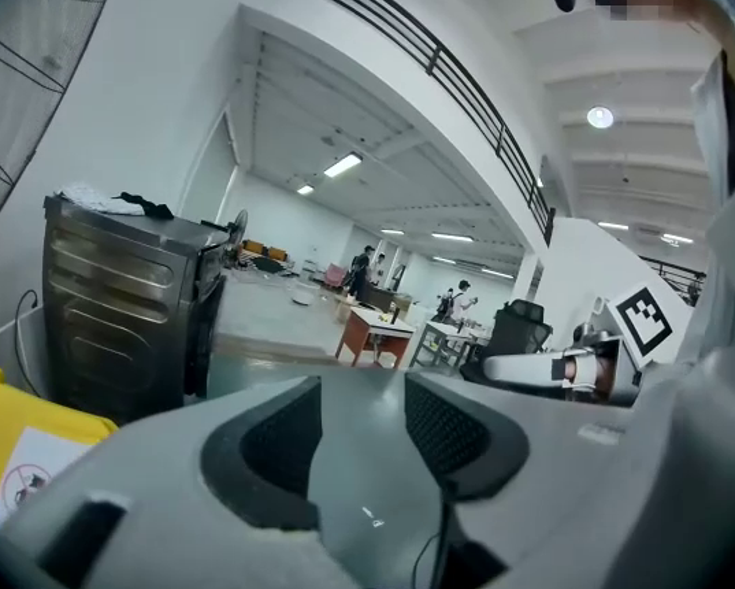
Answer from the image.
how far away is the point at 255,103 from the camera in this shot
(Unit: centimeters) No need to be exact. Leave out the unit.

205

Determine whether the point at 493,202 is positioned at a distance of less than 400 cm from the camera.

yes

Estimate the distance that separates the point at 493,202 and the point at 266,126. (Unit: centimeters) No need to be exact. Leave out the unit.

387

